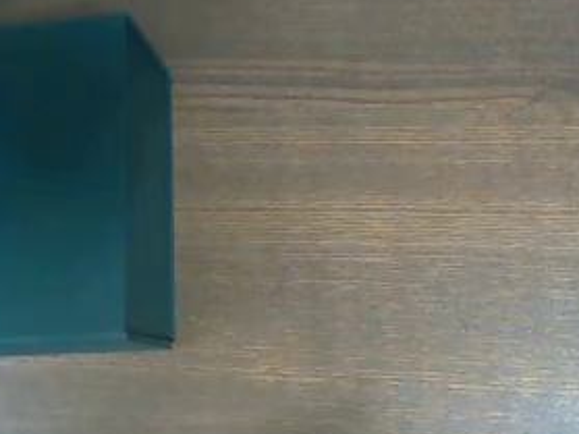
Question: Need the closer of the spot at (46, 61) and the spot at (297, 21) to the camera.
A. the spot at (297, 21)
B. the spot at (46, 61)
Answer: B

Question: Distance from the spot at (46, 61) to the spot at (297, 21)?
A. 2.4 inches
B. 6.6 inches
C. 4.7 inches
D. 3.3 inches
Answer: B

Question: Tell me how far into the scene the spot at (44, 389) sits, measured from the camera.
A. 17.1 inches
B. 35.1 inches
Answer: A

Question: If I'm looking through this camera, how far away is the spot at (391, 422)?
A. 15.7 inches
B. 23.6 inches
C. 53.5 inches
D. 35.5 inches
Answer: A

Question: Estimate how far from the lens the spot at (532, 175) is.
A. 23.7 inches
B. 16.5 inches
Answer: B

